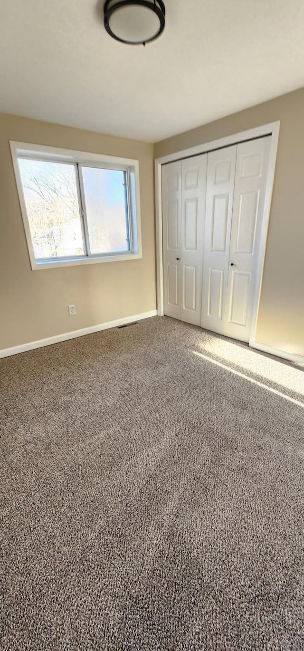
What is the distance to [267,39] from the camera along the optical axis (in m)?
1.58

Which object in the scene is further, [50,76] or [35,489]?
[50,76]

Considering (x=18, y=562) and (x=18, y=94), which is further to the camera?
(x=18, y=94)

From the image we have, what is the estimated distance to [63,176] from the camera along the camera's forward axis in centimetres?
313

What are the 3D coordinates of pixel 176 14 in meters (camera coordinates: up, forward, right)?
(1.57, 1.37, 0.12)

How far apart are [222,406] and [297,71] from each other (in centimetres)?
251

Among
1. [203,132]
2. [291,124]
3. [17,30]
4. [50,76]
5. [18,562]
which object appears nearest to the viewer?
[18,562]

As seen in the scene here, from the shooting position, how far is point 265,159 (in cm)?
256

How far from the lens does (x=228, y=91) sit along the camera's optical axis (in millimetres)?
2213

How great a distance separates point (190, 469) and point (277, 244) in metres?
2.16

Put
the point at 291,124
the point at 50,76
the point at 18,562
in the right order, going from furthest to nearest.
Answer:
the point at 291,124, the point at 50,76, the point at 18,562

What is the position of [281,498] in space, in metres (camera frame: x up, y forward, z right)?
(-0.91, 1.42, 0.68)

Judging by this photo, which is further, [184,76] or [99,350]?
[99,350]

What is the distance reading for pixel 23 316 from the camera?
3.07 meters

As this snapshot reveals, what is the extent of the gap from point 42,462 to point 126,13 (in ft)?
8.05

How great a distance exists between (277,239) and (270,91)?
1189 millimetres

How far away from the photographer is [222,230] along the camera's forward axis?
310 cm

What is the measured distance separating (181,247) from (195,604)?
11.0 feet

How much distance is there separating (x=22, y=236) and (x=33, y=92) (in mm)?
1232

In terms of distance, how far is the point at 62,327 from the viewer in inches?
134

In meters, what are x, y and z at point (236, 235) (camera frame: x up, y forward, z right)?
(0.98, 2.97, 0.92)

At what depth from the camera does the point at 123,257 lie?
145 inches

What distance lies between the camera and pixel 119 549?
122 centimetres
